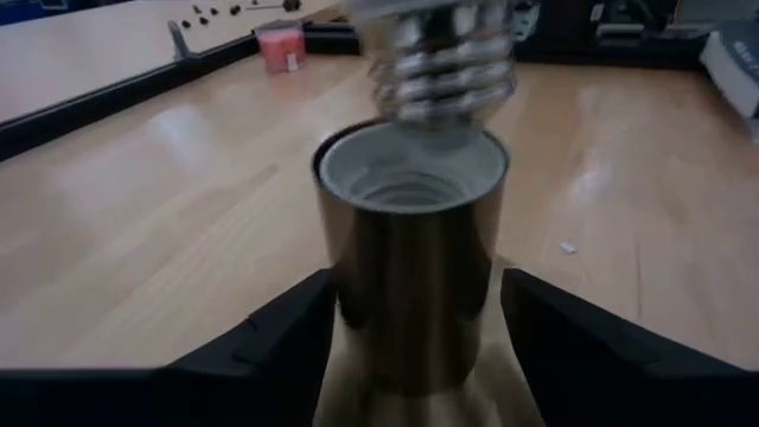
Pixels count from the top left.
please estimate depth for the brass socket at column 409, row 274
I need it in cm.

Maybe 7.9 cm.

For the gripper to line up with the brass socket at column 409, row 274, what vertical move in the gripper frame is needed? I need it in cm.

Just 1.7 cm up.

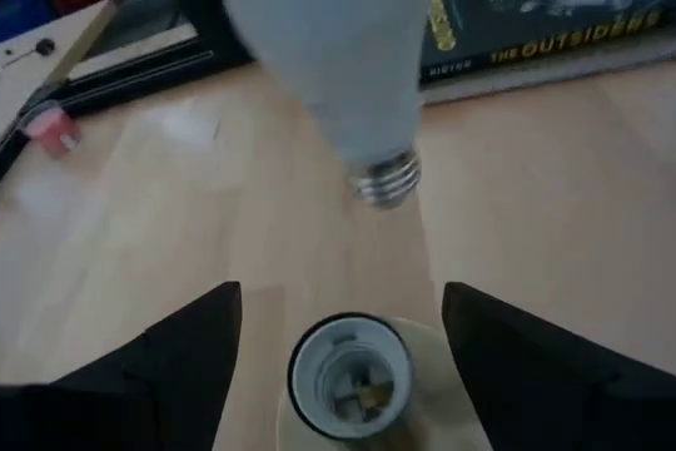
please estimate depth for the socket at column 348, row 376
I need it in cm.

Maybe 13.6 cm.

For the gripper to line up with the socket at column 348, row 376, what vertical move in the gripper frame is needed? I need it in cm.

Just 3.7 cm down.

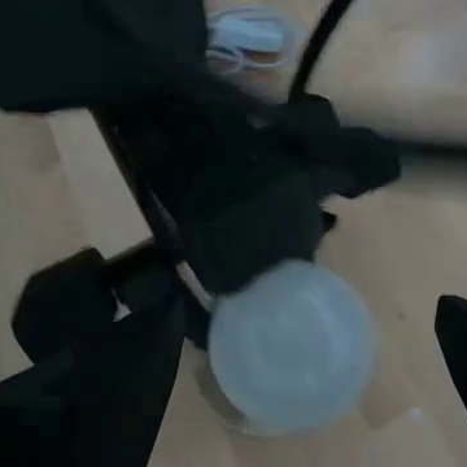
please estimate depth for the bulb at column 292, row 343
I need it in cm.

Maybe 14.0 cm.

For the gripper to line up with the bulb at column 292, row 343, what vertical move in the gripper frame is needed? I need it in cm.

Just 2.7 cm down.

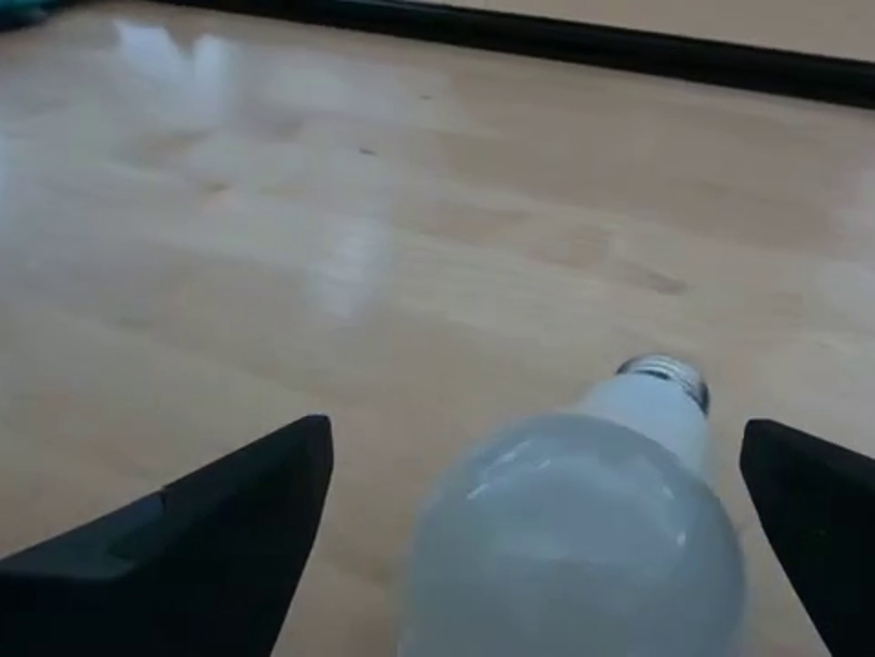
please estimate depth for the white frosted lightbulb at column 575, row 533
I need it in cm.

Maybe 8.5 cm.

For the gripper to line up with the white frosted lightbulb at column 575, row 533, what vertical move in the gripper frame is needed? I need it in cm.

Just 0.1 cm down.

